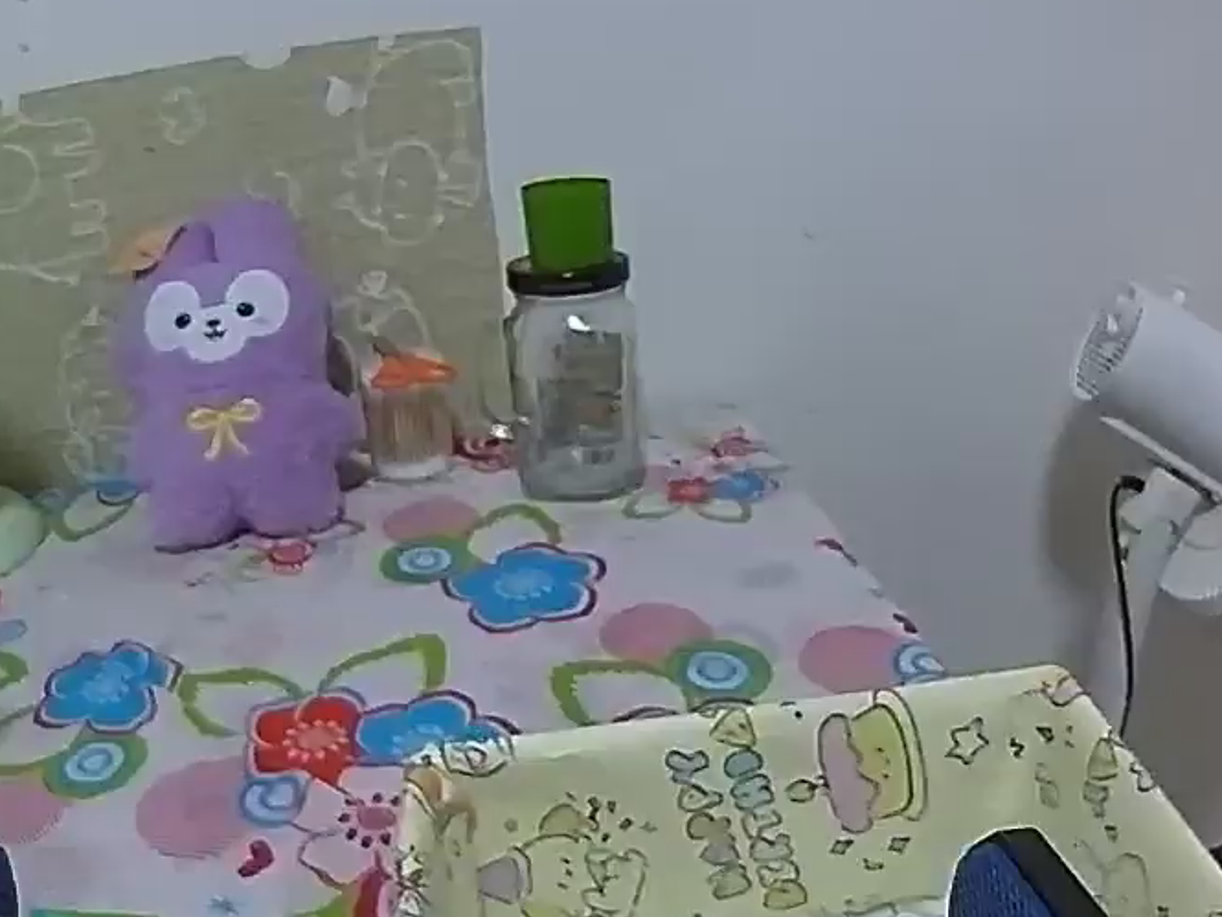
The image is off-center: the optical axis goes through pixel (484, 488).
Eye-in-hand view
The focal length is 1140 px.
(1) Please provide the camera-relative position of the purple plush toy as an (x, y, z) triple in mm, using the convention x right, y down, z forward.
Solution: (-142, -55, 659)
